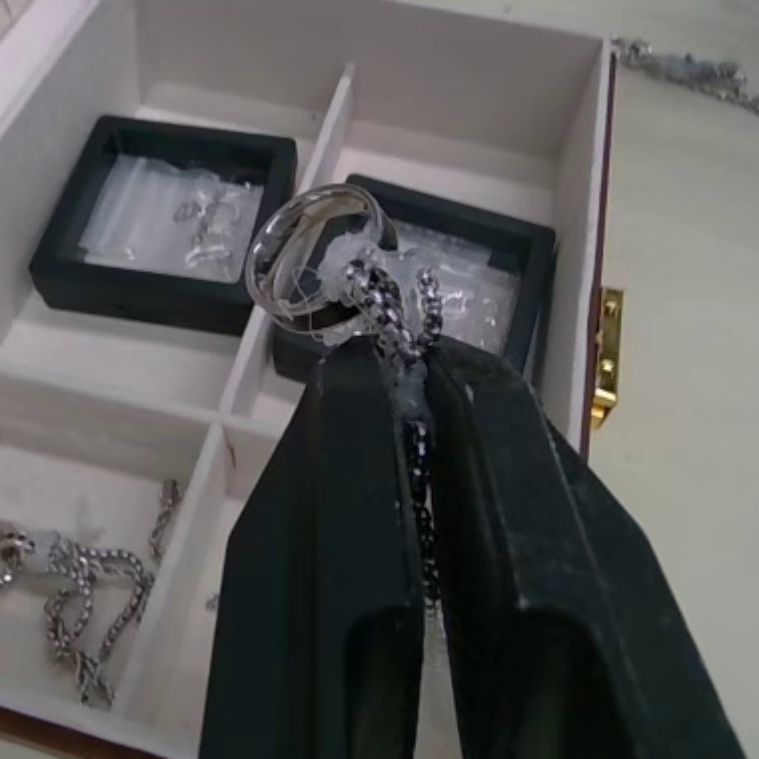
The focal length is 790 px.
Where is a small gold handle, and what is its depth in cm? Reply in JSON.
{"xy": [614, 296], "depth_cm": 19.8}
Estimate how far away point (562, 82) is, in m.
0.26
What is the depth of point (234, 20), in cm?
28.0
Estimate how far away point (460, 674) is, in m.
0.07
